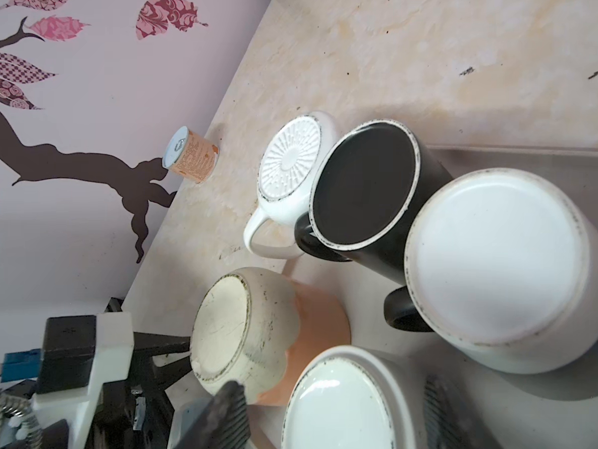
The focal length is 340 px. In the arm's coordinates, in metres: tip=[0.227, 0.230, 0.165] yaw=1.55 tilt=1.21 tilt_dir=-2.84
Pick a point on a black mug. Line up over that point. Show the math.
Black mug: at (382, 175)
Going straight down, the gripper lands at: (503, 427)
Gap right in the image ~ -0.002 m
Gap up in the image ~ 0.108 m
Image right, in the arm's axes = (cos(yaw), sin(yaw)) = (cos(1.55), sin(1.55)) = (0.021, 1.000)
Image up, in the arm's axes = (-sin(yaw), cos(yaw)) = (-1.000, 0.021)
Move = gap right * image right + gap up * image up = -0.002 * (0.021, 1.000) + 0.108 * (-1.000, 0.021) = (-0.108, 0.000) m
New position = tip + move = (0.227, 0.230) + (-0.108, 0.000) = (0.119, 0.230) m
Length of the move = sqrt((-0.108)**2 + 0.000**2) = 0.108 m
Lined up before moving (within 0.02 m)? 0.108 >= 0.02, so no
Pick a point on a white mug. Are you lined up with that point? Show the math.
White mug: at (294, 154)
Going straight down, the gripper lands at: (503, 427)
Gap right in the image ~ -0.082 m
Gap up in the image ~ 0.175 m
Image right, in the arm's axes = (cos(yaw), sin(yaw)) = (cos(1.55), sin(1.55)) = (0.021, 1.000)
Image up, in the arm's axes = (-sin(yaw), cos(yaw)) = (-1.000, 0.021)
Move = gap right * image right + gap up * image up = -0.082 * (0.021, 1.000) + 0.175 * (-1.000, 0.021) = (-0.177, -0.078) m
New position = tip + move = (0.227, 0.230) + (-0.177, -0.078) = (0.050, 0.152) m
Length of the move = sqrt((-0.177)**2 + (-0.078)**2) = 0.193 m
Lined up (within 0.02 m)? 0.193 >= 0.02, so no
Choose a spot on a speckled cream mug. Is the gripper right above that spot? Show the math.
Speckled cream mug: at (267, 320)
Going straight down, the gripper lands at: (503, 427)
Gap right in the image ~ -0.106 m
Gap up in the image ~ 0.057 m
Image right, in the arm's axes = (cos(yaw), sin(yaw)) = (cos(1.55), sin(1.55)) = (0.021, 1.000)
Image up, in the arm's axes = (-sin(yaw), cos(yaw)) = (-1.000, 0.021)
Move = gap right * image right + gap up * image up = -0.106 * (0.021, 1.000) + 0.057 * (-1.000, 0.021) = (-0.059, -0.105) m
New position = tip + move = (0.227, 0.230) + (-0.059, -0.105) = (0.168, 0.125) m
Length of the move = sqrt((-0.059)**2 + (-0.105)**2) = 0.120 m
Lined up (within 0.02 m)? 0.120 >= 0.02, so no
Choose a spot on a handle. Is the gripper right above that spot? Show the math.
Handle: at (254, 248)
Going straight down, the gripper lands at: (503, 427)
Gap right in the image ~ -0.152 m
Gap up in the image ~ 0.129 m
Image right, in the arm's axes = (cos(yaw), sin(yaw)) = (cos(1.55), sin(1.55)) = (0.021, 1.000)
Image up, in the arm's axes = (-sin(yaw), cos(yaw)) = (-1.000, 0.021)
Move = gap right * image right + gap up * image up = -0.152 * (0.021, 1.000) + 0.129 * (-1.000, 0.021) = (-0.132, -0.149) m
New position = tip + move = (0.227, 0.230) + (-0.132, -0.149) = (0.095, 0.081) m
Length of the move = sqrt((-0.132)**2 + (-0.149)**2) = 0.199 m
Lined up (within 0.02 m)? 0.199 >= 0.02, so no
